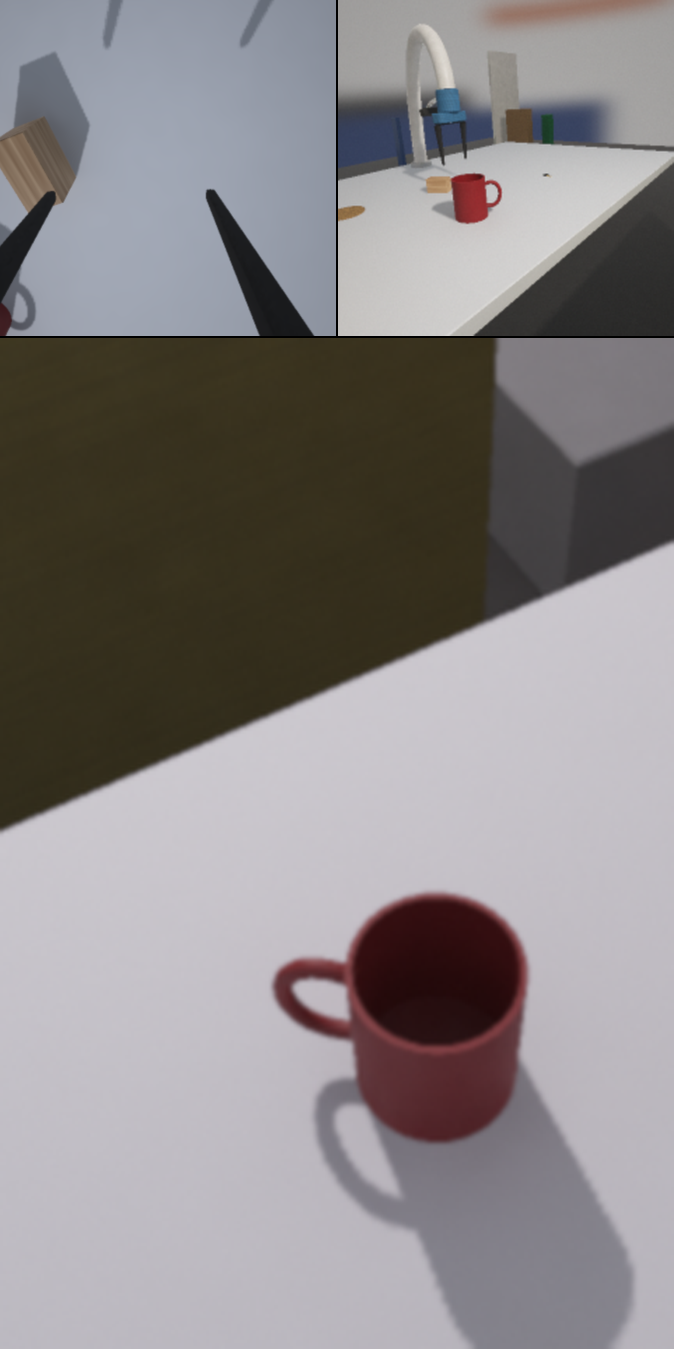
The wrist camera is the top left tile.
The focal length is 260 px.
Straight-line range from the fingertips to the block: 83 millimeters.
